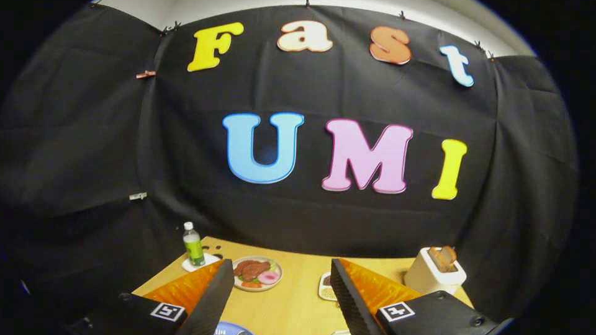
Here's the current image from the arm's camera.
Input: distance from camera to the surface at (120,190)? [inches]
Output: 27.8 inches
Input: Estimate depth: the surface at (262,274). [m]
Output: 0.633 metres
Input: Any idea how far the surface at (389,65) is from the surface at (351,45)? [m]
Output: 0.190 metres
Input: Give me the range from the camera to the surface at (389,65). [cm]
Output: 70.9 centimetres
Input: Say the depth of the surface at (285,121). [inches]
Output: 31.2 inches
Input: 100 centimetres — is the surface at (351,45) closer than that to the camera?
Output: Yes
